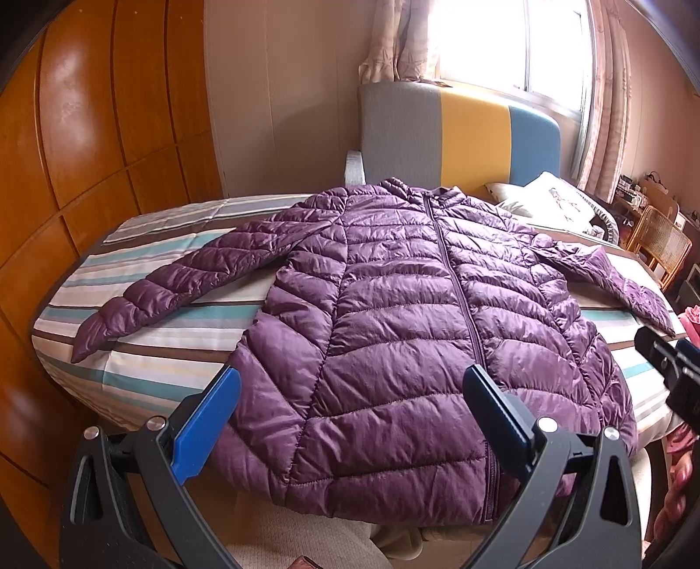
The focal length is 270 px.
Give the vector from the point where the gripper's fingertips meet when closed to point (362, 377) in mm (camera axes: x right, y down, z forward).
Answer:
(10, 32, 76)

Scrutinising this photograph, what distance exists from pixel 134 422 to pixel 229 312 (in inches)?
7.12

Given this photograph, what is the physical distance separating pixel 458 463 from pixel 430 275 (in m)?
0.220

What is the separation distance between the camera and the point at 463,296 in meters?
0.292

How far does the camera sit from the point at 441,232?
0.418 meters

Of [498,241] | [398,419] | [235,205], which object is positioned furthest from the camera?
[235,205]

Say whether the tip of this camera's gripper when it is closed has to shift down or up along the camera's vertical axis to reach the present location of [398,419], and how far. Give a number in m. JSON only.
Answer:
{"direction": "down", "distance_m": 0.057}

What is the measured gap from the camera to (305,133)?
1313mm

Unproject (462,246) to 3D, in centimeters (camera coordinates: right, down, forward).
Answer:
(17.6, -7.2, 39.1)

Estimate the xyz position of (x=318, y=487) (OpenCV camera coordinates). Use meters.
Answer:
(-0.022, 0.138, 0.154)

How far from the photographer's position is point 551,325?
9.98 inches

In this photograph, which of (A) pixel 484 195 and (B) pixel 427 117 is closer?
(B) pixel 427 117

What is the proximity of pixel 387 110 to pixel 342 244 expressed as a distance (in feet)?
3.196

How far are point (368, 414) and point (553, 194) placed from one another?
109.1 centimetres

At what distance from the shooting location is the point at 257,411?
0.185 m

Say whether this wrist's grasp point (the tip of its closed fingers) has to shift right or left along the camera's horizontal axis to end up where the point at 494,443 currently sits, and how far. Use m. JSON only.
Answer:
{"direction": "right", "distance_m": 0.050}

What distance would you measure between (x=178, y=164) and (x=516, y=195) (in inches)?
61.02

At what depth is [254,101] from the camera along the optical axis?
1189mm

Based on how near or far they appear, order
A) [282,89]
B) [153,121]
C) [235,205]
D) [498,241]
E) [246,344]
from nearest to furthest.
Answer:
[246,344] → [498,241] → [235,205] → [153,121] → [282,89]

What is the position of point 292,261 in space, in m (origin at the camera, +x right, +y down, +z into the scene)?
(-0.071, -0.038, 0.331)

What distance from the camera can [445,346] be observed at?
225mm

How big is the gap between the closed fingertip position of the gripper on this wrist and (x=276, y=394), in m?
0.101

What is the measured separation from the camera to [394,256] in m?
0.350

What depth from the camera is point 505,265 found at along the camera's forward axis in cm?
35.0

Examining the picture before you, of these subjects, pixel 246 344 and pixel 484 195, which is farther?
pixel 484 195

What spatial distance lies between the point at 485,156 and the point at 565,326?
1103 mm

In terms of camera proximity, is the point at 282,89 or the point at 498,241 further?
the point at 282,89
